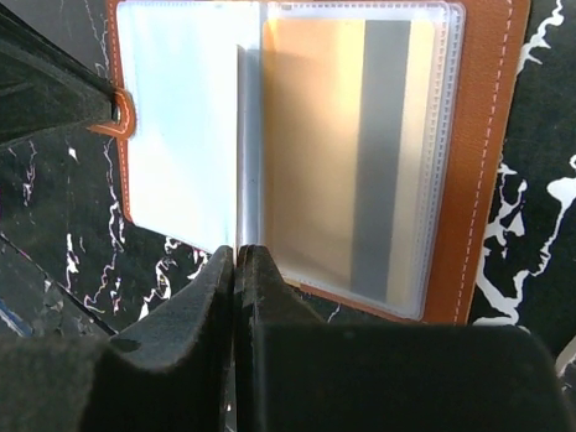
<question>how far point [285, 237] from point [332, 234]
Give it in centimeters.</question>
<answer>~1.9 centimeters</answer>
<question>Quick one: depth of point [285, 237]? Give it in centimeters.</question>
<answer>Approximately 17.4 centimeters.</answer>
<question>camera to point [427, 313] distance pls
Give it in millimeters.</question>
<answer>Roughly 156 millimeters.</answer>
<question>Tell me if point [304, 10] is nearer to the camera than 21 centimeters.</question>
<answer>yes</answer>
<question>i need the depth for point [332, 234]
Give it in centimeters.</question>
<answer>I'd say 16.4 centimeters.</answer>
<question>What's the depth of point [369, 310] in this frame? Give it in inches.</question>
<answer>It's roughly 6.6 inches from the lens.</answer>
